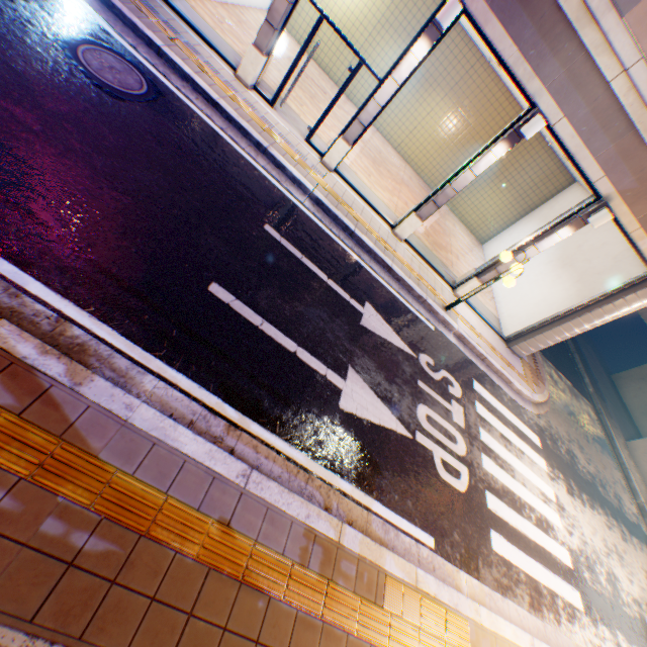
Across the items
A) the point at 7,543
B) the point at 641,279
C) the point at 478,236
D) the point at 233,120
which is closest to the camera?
the point at 7,543

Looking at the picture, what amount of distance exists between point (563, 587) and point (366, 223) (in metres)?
9.32

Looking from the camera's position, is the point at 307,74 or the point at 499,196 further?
the point at 499,196

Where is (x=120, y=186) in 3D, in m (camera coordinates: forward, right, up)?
(4.62, -2.89, 1.96)

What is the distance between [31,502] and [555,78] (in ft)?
34.3

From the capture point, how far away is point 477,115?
43.8 ft

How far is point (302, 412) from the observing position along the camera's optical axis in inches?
185

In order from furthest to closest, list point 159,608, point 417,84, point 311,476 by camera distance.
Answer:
1. point 417,84
2. point 311,476
3. point 159,608

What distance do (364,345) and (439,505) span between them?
3.08m

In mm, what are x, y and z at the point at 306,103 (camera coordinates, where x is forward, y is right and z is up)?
(10586, -546, 7195)

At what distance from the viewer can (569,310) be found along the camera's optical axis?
33.2 feet

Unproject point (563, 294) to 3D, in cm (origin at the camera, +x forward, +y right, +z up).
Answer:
(1073, 797, 96)

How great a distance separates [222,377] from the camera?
13.7 feet

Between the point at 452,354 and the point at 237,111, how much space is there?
8.00 m

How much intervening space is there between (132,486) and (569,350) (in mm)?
22707

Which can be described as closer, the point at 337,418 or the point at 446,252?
the point at 337,418

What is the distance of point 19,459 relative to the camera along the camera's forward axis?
2.51m

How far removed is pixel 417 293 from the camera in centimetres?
887

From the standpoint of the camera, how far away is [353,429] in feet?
17.0

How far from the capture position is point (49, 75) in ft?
15.7

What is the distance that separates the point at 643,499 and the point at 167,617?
17.9 meters

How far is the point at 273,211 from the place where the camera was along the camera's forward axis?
6719 mm

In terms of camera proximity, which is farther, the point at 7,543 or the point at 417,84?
the point at 417,84
